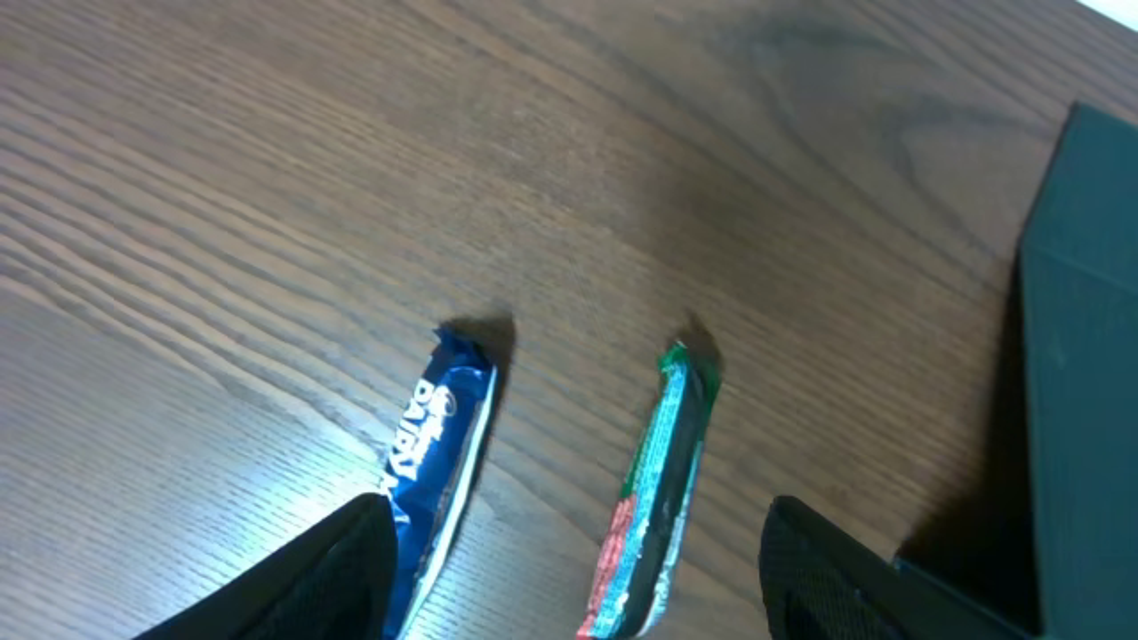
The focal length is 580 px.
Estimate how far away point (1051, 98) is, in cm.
28.6
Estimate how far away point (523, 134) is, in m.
0.272
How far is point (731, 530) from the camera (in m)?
0.272
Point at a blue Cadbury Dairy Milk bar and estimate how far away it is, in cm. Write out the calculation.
Location: (432, 456)
Edge pixels: (384, 474), (467, 499)
Span in pixels = √((467 − 384)² + (499 − 474)²) = 87 px
Actual span ≈ 3.7 cm
Distance = focal length × actual span / span in pixels = 580 × 3.7 / 87 = 24.7 cm
